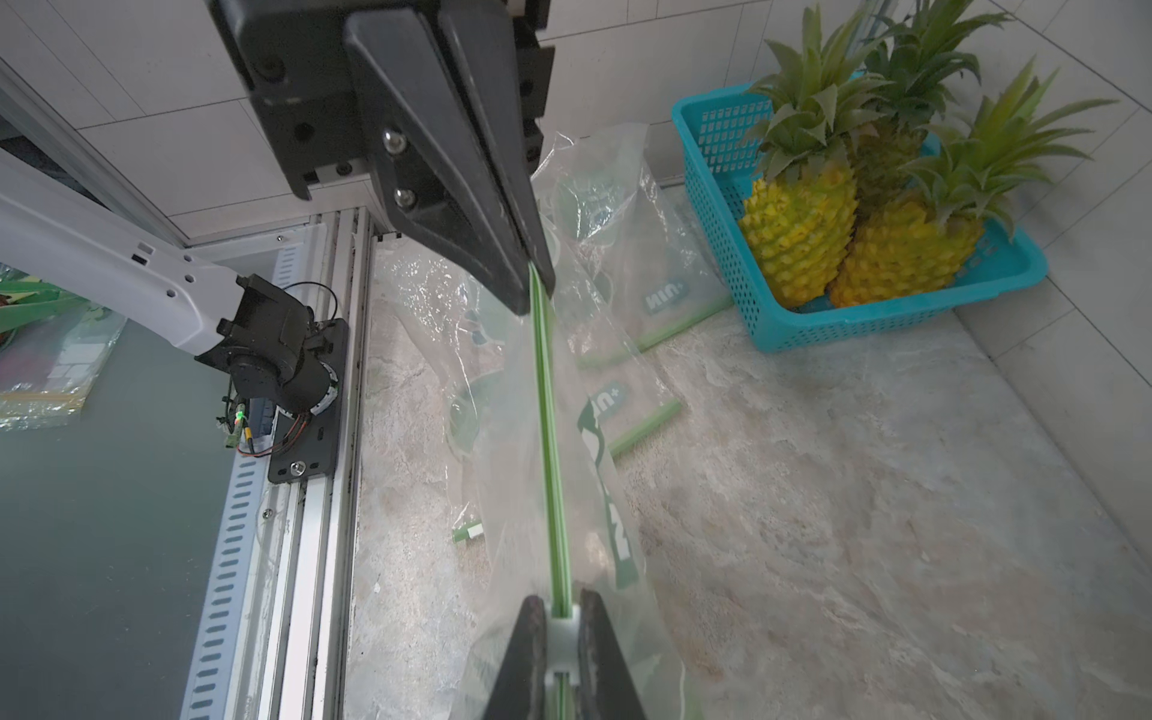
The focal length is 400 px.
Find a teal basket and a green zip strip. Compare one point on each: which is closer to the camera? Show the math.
Teal basket: pixel (714, 118), depth ≈ 53.9 cm
Green zip strip: pixel (542, 313), depth ≈ 12.6 cm
Depths: 12.6 < 53.9
Closer to the camera: green zip strip
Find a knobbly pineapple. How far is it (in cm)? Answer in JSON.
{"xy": [798, 218], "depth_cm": 38.5}
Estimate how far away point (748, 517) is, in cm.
39.7
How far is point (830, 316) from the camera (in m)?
0.37
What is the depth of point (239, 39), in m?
0.11
